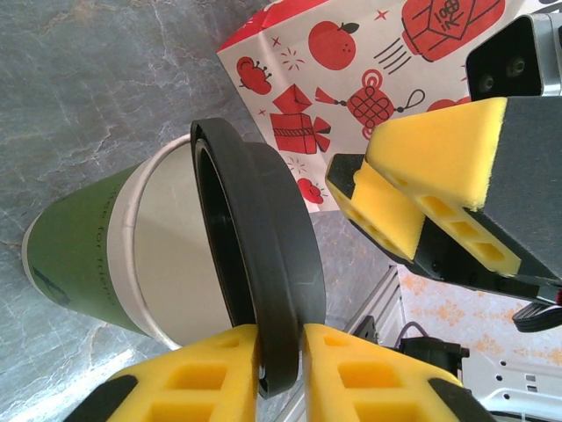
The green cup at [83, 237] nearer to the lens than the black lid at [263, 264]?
No
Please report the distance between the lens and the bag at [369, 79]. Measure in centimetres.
27.1 cm
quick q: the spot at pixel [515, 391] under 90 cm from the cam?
Yes
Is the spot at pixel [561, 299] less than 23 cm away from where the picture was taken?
Yes
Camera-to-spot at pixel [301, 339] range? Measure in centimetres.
8.6 cm
